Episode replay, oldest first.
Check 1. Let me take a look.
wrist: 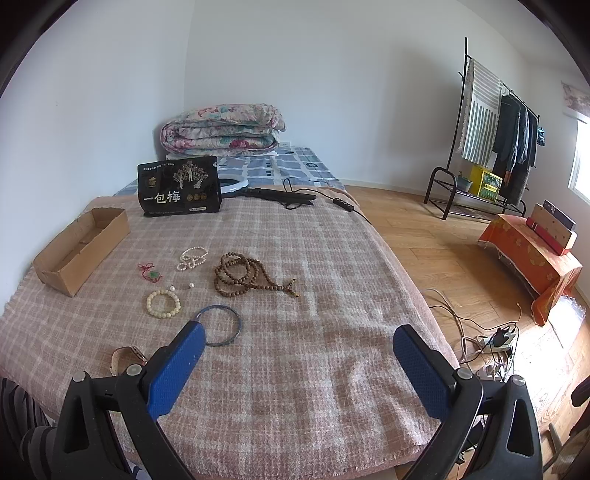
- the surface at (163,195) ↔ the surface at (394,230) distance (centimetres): 125
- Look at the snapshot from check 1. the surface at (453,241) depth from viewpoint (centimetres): 129
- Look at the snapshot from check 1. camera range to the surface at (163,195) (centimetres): 52
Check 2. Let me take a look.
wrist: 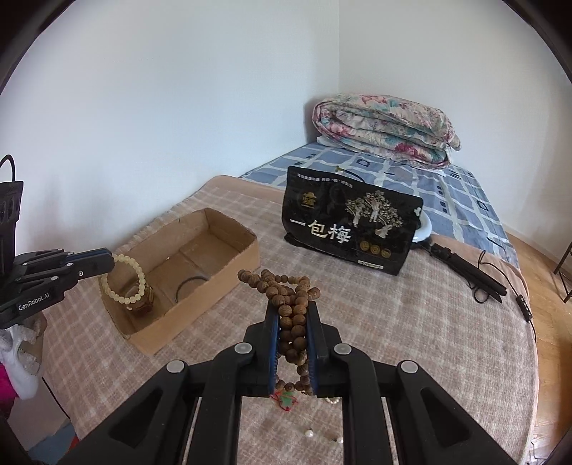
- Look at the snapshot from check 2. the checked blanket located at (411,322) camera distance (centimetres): 29
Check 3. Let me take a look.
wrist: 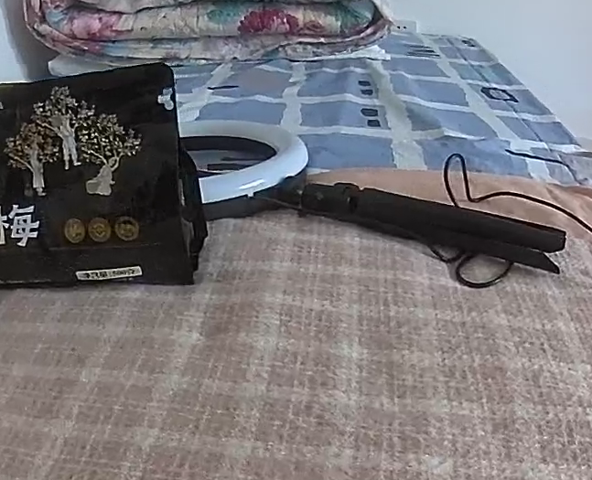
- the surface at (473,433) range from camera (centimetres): 26
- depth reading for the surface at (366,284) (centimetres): 38
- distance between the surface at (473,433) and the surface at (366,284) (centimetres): 14
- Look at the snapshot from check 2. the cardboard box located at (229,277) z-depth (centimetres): 32
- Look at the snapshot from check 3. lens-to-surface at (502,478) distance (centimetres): 24
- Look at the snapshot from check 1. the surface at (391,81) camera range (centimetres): 136
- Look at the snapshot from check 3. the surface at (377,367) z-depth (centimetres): 31
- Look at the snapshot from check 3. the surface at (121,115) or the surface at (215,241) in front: surface at (121,115)
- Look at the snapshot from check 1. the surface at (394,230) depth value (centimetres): 131
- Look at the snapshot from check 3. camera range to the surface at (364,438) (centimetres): 26
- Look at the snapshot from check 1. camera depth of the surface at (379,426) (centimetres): 19
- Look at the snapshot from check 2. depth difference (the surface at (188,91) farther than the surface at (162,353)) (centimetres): 18
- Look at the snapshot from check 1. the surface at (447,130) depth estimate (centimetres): 159
